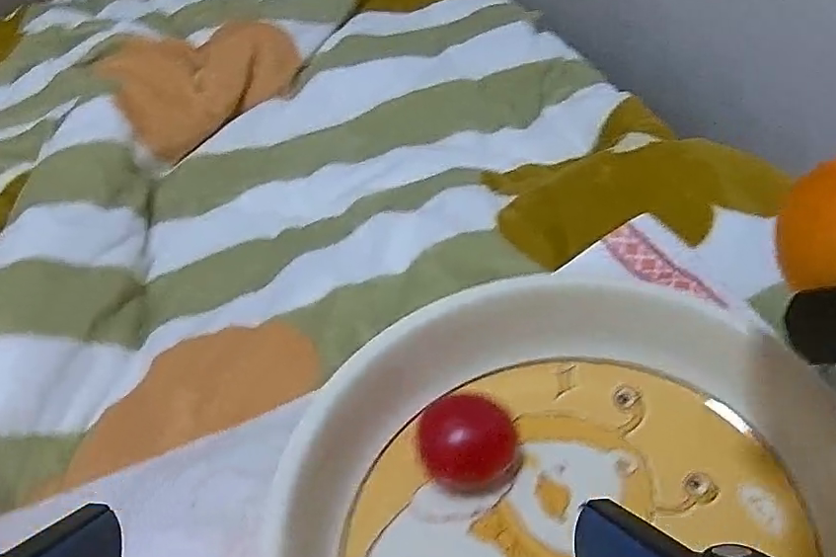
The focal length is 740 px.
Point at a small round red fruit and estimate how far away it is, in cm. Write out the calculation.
Location: (467, 441)
Edge pixels: (417, 442), (518, 442)
Span in the image = 518 - 417 = 101 px
Physical span ≈ 3.3 cm
Depth = focal length * physical span / span in the image = 740 * 3.3 / 101 = 24.2 cm
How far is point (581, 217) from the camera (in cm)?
47.8
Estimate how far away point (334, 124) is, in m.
0.700
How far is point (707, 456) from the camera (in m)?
0.238
